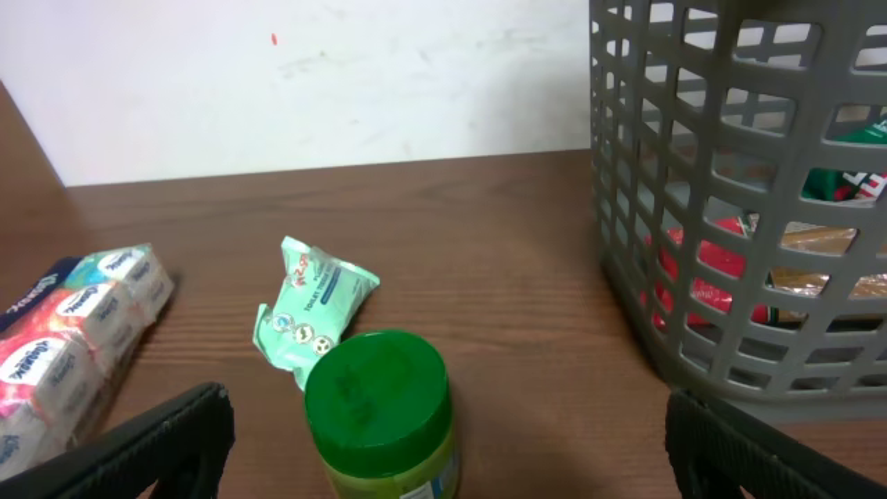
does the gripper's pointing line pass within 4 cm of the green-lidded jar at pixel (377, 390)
no
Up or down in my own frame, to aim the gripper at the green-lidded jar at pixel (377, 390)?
down
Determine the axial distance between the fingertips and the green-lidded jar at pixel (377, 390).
about 8.4 cm
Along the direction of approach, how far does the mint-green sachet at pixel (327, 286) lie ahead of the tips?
about 22.0 cm
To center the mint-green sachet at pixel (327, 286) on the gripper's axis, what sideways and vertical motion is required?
left by 8.8 cm, down by 10.0 cm
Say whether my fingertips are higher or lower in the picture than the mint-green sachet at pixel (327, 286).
lower
